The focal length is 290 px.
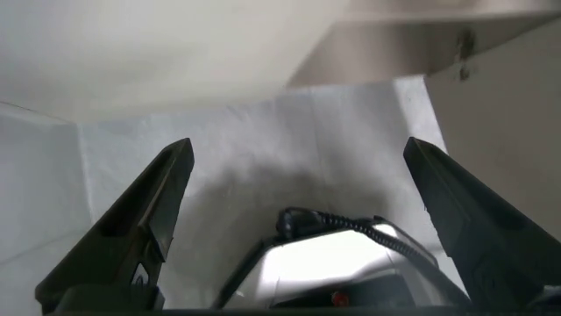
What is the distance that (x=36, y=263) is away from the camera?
0.441 metres

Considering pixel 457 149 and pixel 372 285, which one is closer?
pixel 372 285

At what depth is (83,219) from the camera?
1.932 feet

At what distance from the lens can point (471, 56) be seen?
0.597 meters

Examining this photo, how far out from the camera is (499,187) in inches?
24.40

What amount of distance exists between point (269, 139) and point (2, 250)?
20.17 inches

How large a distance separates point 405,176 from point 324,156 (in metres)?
0.245

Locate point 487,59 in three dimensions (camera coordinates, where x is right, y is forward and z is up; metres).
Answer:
(0.418, 0.566, 0.201)

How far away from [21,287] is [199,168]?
0.363 m

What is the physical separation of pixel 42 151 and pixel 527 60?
869 mm

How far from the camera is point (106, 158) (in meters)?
0.620

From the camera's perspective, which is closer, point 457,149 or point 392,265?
point 392,265

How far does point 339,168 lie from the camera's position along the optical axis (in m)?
0.753

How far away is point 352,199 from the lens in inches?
29.89

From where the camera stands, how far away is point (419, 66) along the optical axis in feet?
2.155

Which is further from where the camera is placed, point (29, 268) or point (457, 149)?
point (457, 149)

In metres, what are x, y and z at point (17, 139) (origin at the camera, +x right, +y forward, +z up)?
(-0.409, 0.441, 0.032)

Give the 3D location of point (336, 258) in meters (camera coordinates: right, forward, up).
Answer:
(0.097, 0.491, -0.170)

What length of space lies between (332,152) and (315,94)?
156 mm

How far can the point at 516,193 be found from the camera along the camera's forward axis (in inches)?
23.15

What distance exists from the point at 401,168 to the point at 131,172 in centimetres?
68.7
